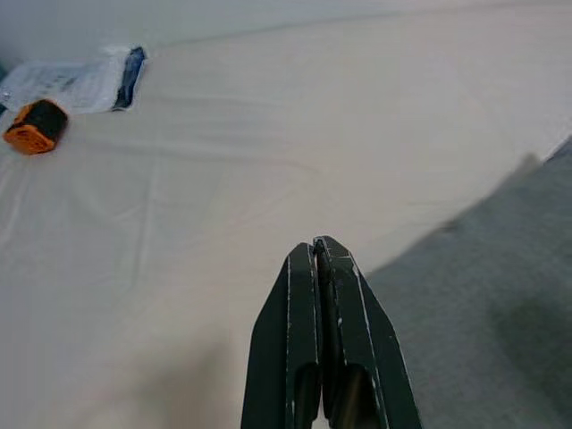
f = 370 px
> Work out how far the spot at pixel column 215, row 387 is from the camera's viewpoint. [centimetres]
35.7
> How distant is the spot at pixel column 174, row 267 from the spot at pixel column 452, row 349 (centimetres)?
33.5
> What depth would a depth sensor at the camera report for the spot at pixel column 21, row 185 (centimetres)?
62.5
> Which would the camera see as farther away: the spot at pixel column 79, row 256 or the spot at pixel column 350, row 349?
spot at pixel column 79, row 256
> Let me know the depth of the spot at pixel column 452, row 349. [centimetres]
22.4
> For the log: distance between the spot at pixel column 350, row 349 and the spot at pixel column 215, row 387 (centimetres)?
33.6
> Let me know the depth of the spot at pixel column 174, row 267. [centimetres]
45.3
